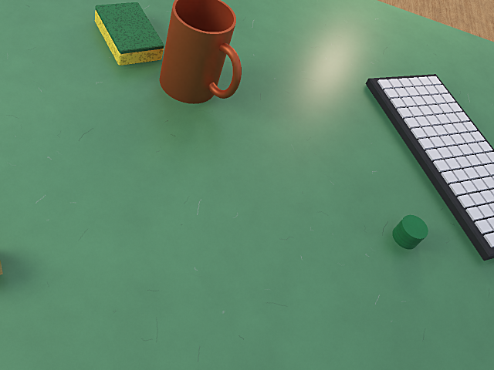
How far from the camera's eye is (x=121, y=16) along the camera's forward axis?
674mm

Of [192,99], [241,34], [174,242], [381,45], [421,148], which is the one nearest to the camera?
[174,242]

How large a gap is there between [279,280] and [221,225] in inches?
3.27

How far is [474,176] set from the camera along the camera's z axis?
2.235 feet

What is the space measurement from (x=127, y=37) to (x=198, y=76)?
115 mm

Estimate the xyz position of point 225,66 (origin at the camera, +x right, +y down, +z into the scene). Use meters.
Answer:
(-0.029, -0.160, 0.709)

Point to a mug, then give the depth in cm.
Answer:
[199,51], 58.5 cm

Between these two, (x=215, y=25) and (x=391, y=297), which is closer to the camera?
(x=391, y=297)

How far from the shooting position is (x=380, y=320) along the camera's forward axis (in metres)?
0.533

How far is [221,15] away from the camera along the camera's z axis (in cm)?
62.0

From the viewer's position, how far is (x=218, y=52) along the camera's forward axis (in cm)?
59.4

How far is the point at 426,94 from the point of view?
76.6 centimetres

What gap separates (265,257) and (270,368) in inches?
4.47

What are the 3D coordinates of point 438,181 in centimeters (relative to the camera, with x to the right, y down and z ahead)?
(24.4, -0.4, 66.4)

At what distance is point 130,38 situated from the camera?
25.66 inches

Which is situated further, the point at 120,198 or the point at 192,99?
the point at 192,99

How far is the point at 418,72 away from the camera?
82.5 centimetres

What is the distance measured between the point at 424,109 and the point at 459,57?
0.211 m

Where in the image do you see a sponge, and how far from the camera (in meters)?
(128,33), 0.657 meters
